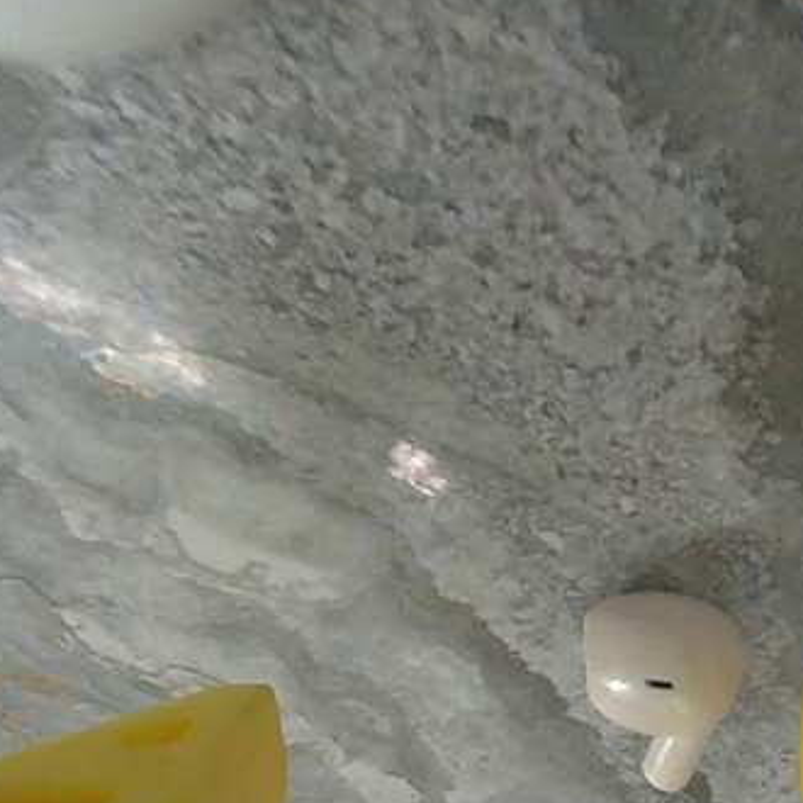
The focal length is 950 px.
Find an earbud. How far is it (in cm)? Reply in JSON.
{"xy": [665, 655], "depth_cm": 10.4}
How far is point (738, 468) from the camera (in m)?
0.101
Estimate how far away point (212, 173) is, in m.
0.086
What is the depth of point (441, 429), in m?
0.099
